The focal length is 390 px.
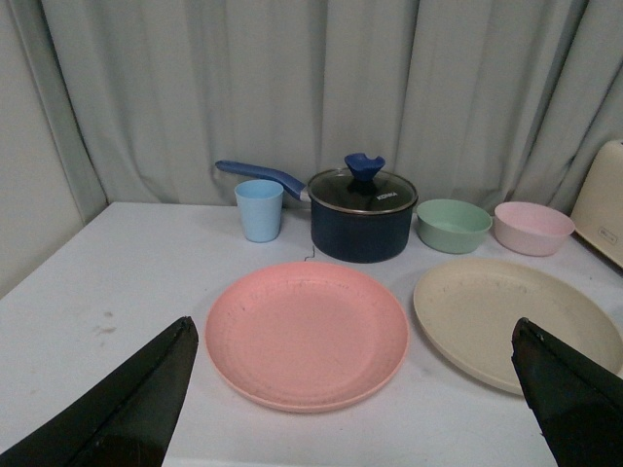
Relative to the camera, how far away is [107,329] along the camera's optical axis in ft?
1.521

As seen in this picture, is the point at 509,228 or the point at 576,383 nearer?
the point at 576,383

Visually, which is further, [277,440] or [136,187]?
[136,187]

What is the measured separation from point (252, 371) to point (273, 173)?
1.146ft

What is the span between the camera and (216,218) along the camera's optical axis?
709 mm

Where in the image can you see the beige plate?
(511, 315)

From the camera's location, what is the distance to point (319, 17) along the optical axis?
21.39 inches

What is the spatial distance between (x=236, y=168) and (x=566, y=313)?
20.79 inches

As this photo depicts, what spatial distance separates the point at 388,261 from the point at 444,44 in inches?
12.67

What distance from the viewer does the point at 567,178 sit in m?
0.667

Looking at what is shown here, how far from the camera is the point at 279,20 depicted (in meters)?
0.542

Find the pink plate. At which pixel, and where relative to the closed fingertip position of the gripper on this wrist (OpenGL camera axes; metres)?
(307, 334), offset (-0.014, -0.090, -0.356)

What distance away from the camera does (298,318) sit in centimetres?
48.0

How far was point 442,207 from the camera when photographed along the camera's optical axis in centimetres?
69.0

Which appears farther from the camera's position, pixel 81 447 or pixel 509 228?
pixel 509 228

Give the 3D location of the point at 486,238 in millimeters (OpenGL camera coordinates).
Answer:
(299, 0, -663)

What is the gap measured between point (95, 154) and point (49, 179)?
104mm

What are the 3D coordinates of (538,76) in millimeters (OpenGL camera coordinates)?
(333, 239, -564)

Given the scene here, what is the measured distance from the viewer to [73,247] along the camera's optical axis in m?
0.617
